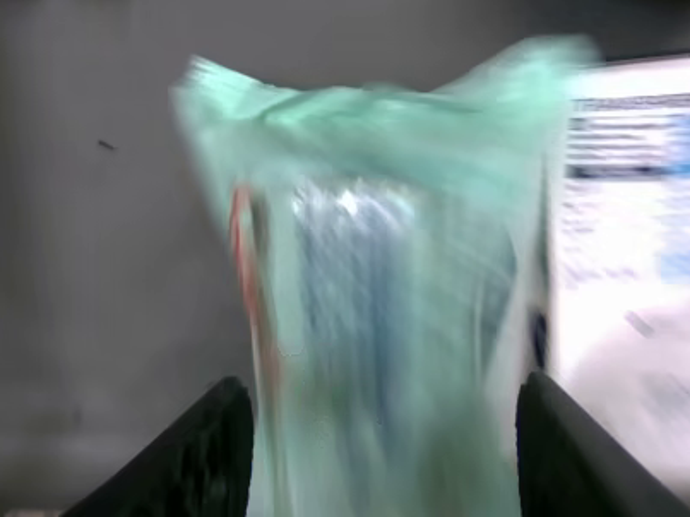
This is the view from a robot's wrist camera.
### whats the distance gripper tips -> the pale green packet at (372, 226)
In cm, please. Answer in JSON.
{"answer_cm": 4.6}

